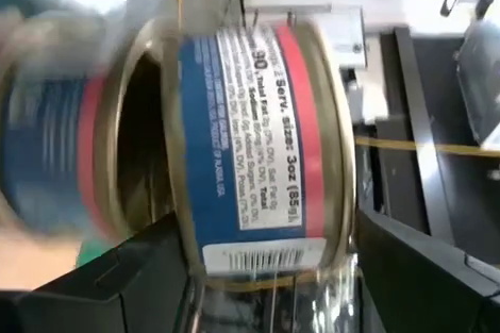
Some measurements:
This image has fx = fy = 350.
Side of the rims at (345, 237) with respect to the end effector: left or right? Tell me briefly. Easy: right.
Check whether the blue-and-red tin at (250, 149) sits less than 5 centimetres away from the jaw tips. (yes/no) Yes
How far away from the viewer does the rims at (345, 237) sit? No need to be exact. Tell me briefly. Depth: 9 centimetres.
